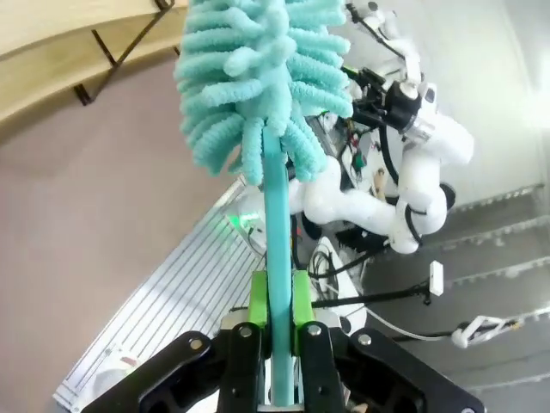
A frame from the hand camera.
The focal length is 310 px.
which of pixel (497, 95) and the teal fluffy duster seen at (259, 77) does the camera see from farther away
pixel (497, 95)
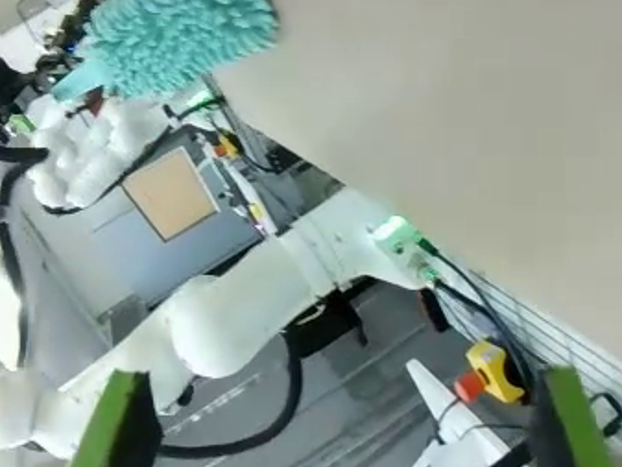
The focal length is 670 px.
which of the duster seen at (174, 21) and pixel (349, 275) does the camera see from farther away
pixel (349, 275)
